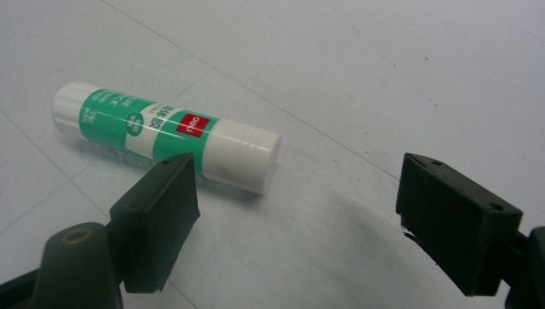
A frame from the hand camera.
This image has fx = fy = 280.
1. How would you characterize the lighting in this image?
Somewhat dim and uneven.
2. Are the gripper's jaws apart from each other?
Yes, they are apart.
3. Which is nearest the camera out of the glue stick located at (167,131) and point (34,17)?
glue stick located at (167,131)
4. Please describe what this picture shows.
A white cylindrical glue stick with a green and red label lies on a pale surface marked with thin lines, with the two black jaws of a gripper in the foreground.
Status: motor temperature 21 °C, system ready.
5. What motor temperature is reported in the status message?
21 °C
